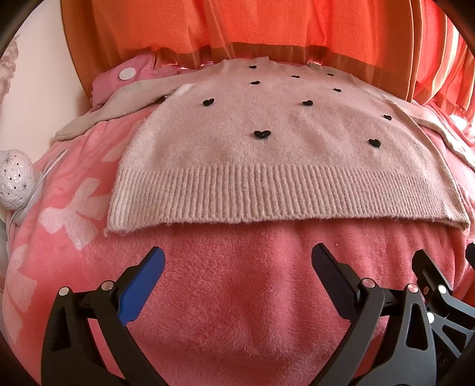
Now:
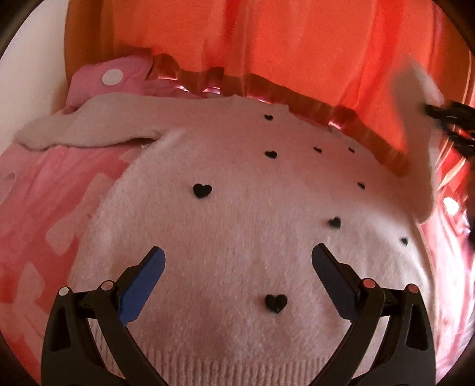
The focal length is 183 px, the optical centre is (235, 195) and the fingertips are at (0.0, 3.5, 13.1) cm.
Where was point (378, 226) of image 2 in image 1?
[353, 105]
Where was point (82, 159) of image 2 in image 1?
[122, 121]
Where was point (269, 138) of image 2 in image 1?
[253, 76]
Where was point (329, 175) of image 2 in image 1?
[305, 86]
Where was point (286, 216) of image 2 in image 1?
[266, 104]
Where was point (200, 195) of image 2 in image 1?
[207, 104]
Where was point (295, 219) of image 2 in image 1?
[274, 104]
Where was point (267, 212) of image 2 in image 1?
[253, 104]
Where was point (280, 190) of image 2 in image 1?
[262, 96]
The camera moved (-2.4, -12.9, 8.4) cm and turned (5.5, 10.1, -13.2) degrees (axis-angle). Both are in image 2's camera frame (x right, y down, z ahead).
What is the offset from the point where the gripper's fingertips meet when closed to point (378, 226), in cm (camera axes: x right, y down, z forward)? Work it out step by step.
In image 1: (353, 105)
Lens distortion: too large to triangulate
Estimated depth ≈ 20.8 cm
Right of the camera ≈ 21.2 cm
Down from the camera ≈ 4.6 cm
From the fingertips = (right, down, depth) − fingertips = (21.2, 4.6, 20.8) − (0.0, 3.5, 13.1) = (21.2, 1.1, 7.7) cm
Between the fingers? no
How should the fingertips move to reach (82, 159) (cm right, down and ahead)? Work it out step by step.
In image 1: (122, 121)
Lens distortion: too large to triangulate
Estimated depth ≈ 19.6 cm
Right of the camera ≈ -22.7 cm
Down from the camera ≈ -5.4 cm
From the fingertips = (right, down, depth) − fingertips = (-22.7, -5.4, 19.6) − (0.0, 3.5, 13.1) = (-22.7, -8.9, 6.5) cm
Between the fingers? no
